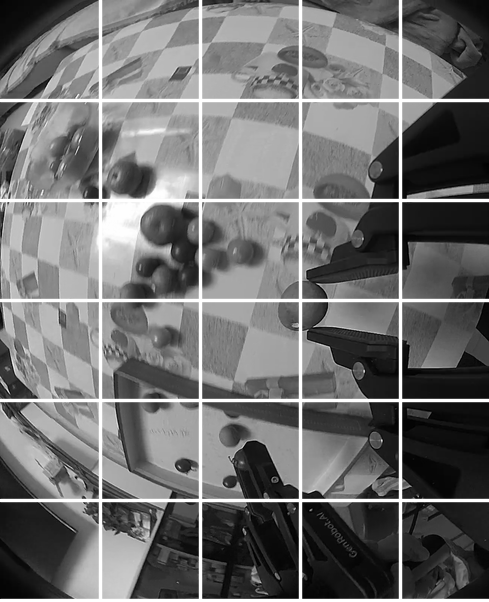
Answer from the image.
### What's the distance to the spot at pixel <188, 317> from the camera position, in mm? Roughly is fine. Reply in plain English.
From where the picture was taken, the spot at pixel <188, 317> is about 218 mm away.

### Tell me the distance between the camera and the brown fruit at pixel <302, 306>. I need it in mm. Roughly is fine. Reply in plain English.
The brown fruit at pixel <302, 306> has a depth from the camera of 108 mm.

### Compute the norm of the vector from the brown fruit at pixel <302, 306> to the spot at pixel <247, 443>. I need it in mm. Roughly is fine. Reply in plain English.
The actual distance between the brown fruit at pixel <302, 306> and the spot at pixel <247, 443> is close to 111 mm.

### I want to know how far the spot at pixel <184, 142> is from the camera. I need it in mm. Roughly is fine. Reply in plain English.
Measured from the camera, the spot at pixel <184, 142> is 172 mm away.

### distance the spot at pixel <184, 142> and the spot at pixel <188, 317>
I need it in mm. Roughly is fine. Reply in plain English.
The Euclidean distance from the spot at pixel <184, 142> to the spot at pixel <188, 317> measures 173 mm.

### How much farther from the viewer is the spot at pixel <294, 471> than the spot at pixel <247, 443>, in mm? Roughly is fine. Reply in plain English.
From the viewpoint, the spot at pixel <294, 471> is farther than the spot at pixel <247, 443> by approximately 109 mm.

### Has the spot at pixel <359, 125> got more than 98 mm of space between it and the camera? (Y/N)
Y

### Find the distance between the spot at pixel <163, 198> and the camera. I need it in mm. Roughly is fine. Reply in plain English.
The camera is separated from the spot at pixel <163, 198> by 189 mm.

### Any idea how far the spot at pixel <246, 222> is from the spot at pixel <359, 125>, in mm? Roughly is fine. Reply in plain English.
The real-world distance between the spot at pixel <246, 222> and the spot at pixel <359, 125> is approximately 147 mm.

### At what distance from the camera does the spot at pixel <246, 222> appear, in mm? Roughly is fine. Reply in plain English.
The image puts the spot at pixel <246, 222> at a depth of 189 mm.

